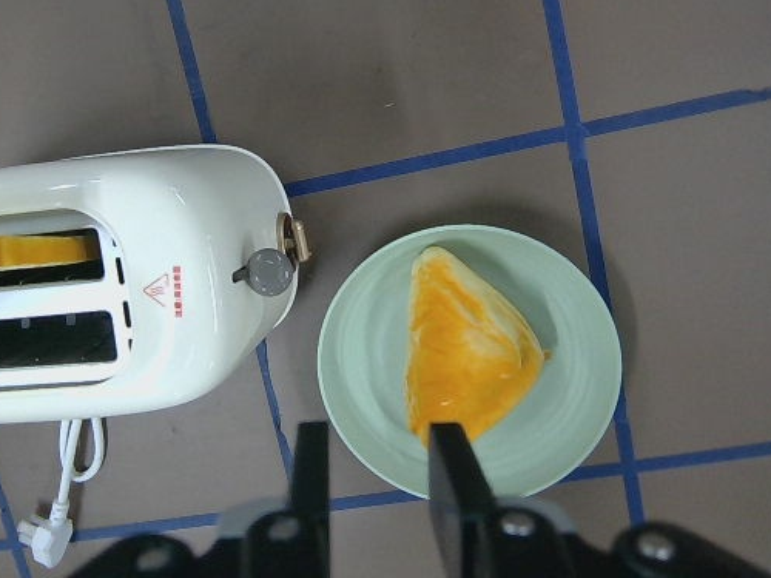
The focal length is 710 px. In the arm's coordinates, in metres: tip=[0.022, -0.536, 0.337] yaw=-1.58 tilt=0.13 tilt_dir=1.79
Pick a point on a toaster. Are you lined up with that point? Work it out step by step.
Toaster: pixel (131, 330)
Where the gripper would land: (407, 238)
Error right in the image ≈ -0.133 m
Error up in the image ≈ -0.024 m
Image right, in the arm's axes = (cos(yaw), sin(yaw)) = (cos(-1.58), sin(-1.58)) = (-0.009, -1.000)
Image up, in the arm's axes = (-sin(yaw), cos(yaw)) = (1.000, -0.009)
Move = error right × image right + error up × image up = -0.133 × (-0.009, -1.000) + (-0.024) × (1.000, -0.009) = (-0.023, 0.133) m
Target = tip + move = (0.022, -0.536) + (-0.023, 0.133) = (-0.001, -0.403) m
Distance to move = √((-0.023)² + 0.133²) = 0.135 m
Lined up (within 0.02 m)? 0.135 ≥ 0.02, so no
